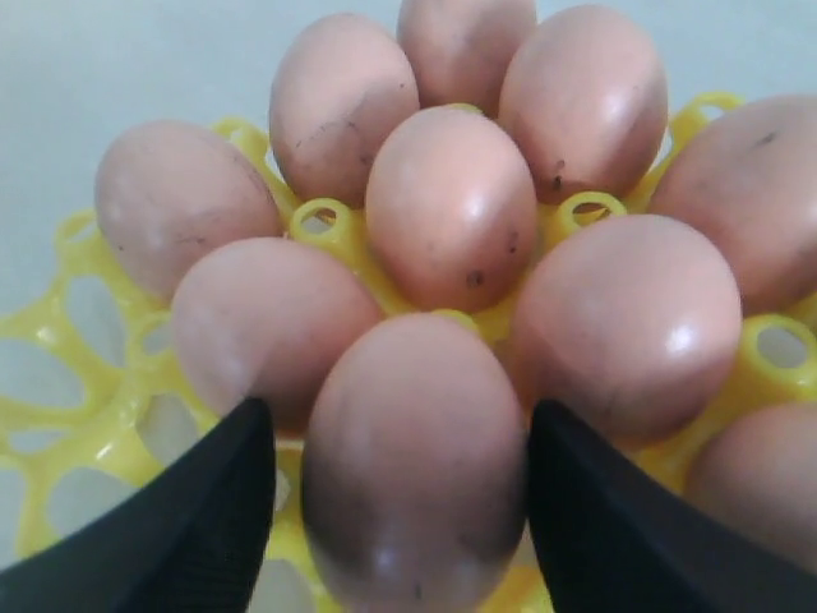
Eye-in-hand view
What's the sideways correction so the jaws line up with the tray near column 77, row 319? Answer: Maybe 10.5 centimeters to the left.
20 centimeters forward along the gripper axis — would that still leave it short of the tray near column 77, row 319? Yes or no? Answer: No.
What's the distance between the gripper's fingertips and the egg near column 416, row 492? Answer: Roughly 2.5 centimeters.
